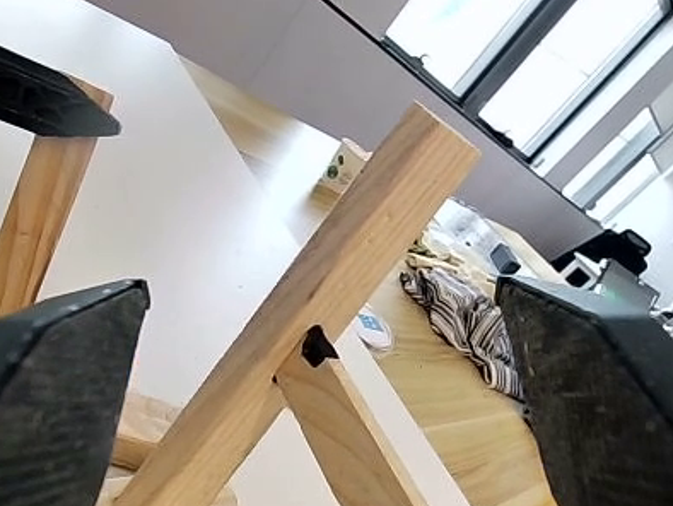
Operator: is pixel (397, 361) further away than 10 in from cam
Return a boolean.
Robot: true
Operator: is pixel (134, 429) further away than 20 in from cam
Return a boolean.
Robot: false
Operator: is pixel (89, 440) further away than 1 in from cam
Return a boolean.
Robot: true
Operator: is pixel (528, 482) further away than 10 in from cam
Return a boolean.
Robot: true
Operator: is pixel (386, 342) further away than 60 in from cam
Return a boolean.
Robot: false
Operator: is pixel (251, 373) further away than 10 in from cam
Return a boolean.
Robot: false
